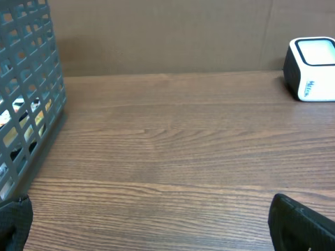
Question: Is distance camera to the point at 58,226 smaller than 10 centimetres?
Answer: no

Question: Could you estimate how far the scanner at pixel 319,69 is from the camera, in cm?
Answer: Approximately 43.8 centimetres.

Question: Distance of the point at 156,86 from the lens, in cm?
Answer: Roughly 55.9 centimetres from the viewpoint.

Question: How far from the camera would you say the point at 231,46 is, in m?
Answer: About 0.582 metres from the camera.

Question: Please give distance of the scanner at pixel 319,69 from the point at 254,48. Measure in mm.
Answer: Roughly 178 millimetres in a straight line.

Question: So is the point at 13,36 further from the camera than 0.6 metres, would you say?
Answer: no

